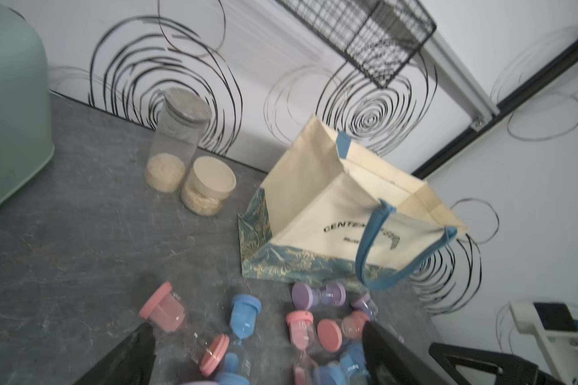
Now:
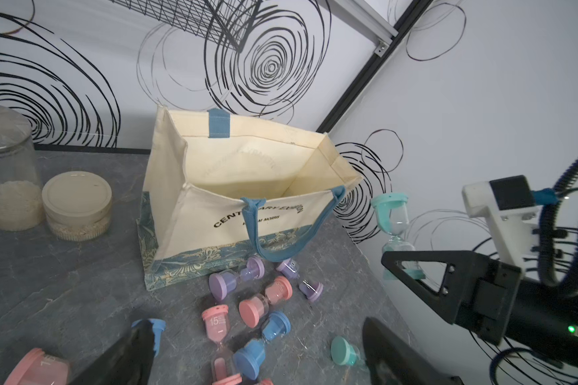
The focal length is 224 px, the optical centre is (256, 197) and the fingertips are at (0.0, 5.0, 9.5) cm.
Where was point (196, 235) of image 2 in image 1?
[307, 232]
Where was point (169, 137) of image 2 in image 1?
[312, 141]
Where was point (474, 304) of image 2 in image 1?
out of view
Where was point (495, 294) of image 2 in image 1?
out of view
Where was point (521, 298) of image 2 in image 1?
out of view
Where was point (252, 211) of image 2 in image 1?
[384, 216]
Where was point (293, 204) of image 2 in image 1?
[399, 232]
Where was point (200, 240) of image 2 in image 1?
[306, 239]
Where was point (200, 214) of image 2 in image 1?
[324, 210]
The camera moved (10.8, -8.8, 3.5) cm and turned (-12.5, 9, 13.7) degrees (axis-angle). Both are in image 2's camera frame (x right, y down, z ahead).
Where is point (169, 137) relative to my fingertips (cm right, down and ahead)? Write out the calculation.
In image 1: (312, 141)
Lens distortion: small
Corrected for the turn = (312, 141) rotated by (12.5, -9, -13.7) degrees = (257, 79)
Parallax in x = 257 - 169 = 88 px
Pixels from centre = 257 - 256 = 1 px
Depth = (focal length * move right - pixels from centre * move ahead) / parallax = (224 * 10.8 - 1 * 3.5) / 88 = (2419.2 - 3.5) / 88 = 2415.7 / 88 = 27.5 cm
Right of the camera: about -10.8 cm
Down from the camera: about -6.9 cm
From the fingertips = (right, down, depth) - fingertips = (-10.8, -6.9, 27.5) - (0.0, 5.0, 9.5) = (-10.8, -11.9, 18.0) cm
Between the fingers? no
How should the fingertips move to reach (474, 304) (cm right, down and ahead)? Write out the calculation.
In image 1: out of view, so can't triangulate
Depth by eye: about 19.9 cm
Right of the camera: about 19.5 cm
Down from the camera: about 9.0 cm
From the fingertips = (right, down, depth) - fingertips = (19.5, 9.0, 19.9) - (0.0, 5.0, 9.5) = (19.5, 4.0, 10.4) cm
Between the fingers? no
